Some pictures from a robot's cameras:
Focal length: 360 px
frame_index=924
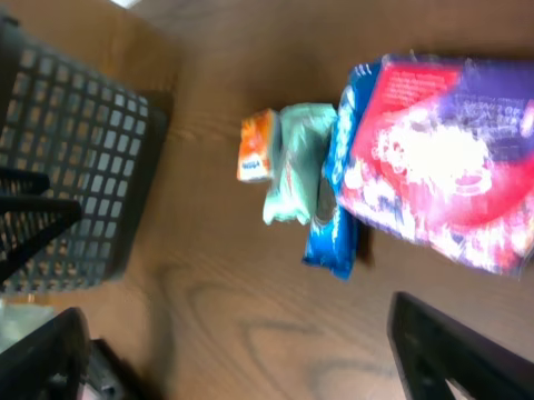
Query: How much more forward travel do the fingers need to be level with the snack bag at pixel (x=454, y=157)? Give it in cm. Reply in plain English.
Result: The forward distance from the fingertips along the tool axis to the snack bag at pixel (x=454, y=157) is 14 cm.
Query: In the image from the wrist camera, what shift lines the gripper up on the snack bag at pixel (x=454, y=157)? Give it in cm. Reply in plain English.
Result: Pointing the fingers straight at the snack bag at pixel (x=454, y=157) calls for a shift of 13 cm right and 0 cm up.
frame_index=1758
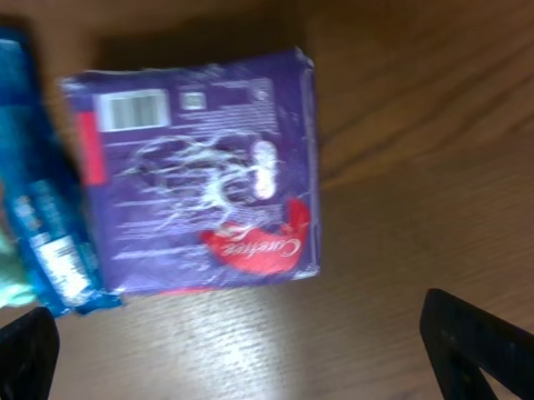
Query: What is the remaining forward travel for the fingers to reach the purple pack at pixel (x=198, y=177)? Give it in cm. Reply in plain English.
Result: In the pointing direction, the distance still to close between the jaws and the purple pack at pixel (x=198, y=177) is 10 cm.
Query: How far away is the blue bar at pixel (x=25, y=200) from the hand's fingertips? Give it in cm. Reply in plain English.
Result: The separation between the fingertips and the blue bar at pixel (x=25, y=200) measures 16 cm.
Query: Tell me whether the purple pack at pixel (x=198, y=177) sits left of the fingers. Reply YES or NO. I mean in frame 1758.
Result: YES.
